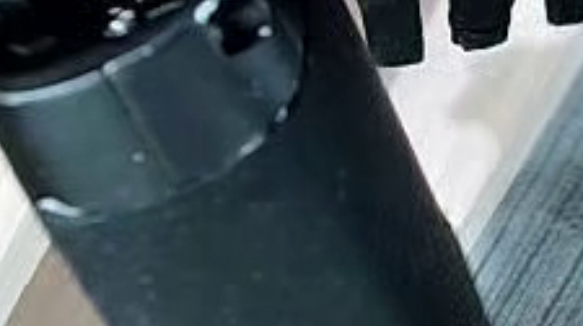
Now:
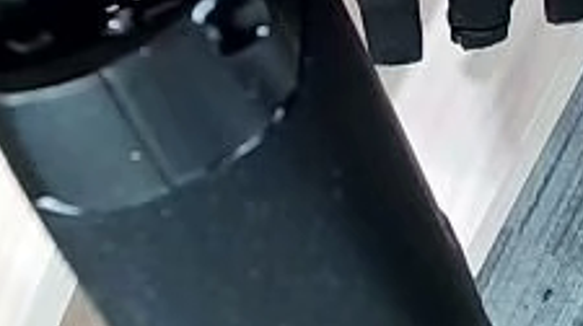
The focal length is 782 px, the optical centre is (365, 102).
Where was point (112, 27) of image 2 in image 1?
on the gripper
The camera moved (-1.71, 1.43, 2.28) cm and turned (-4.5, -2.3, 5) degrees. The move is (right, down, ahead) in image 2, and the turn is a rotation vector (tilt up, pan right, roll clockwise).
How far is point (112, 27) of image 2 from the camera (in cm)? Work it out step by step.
Same point in image 1: it moves with the camera, so can't triangulate
Estimated depth ~ 6.4 cm
